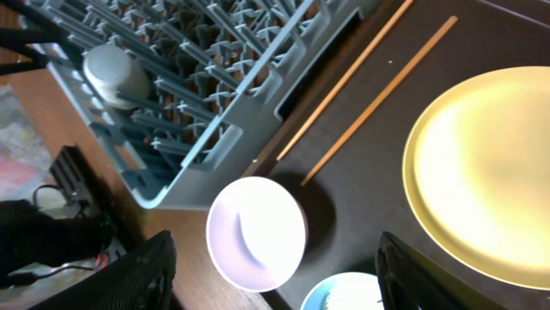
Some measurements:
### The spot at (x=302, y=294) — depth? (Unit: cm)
It's 31.0 cm away.

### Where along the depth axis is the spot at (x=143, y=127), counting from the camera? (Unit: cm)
Depth: 43.1 cm.

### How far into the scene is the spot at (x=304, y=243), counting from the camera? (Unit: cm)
Around 27.0 cm.

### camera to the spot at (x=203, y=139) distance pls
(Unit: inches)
11.0 in, roughly.

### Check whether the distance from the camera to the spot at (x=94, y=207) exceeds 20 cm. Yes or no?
yes

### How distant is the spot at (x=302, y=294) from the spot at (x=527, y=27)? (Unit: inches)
My estimate is 13.7 in.

